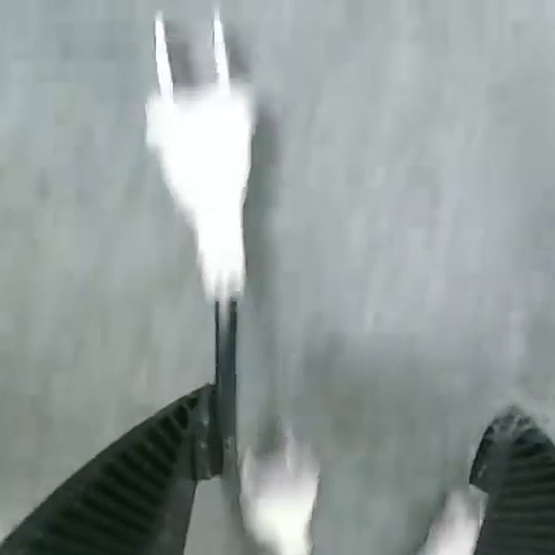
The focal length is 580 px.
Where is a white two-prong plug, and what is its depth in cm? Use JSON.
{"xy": [199, 126], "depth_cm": 14.0}
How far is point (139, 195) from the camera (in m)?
0.147
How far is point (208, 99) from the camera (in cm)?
13.8
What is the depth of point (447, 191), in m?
0.148
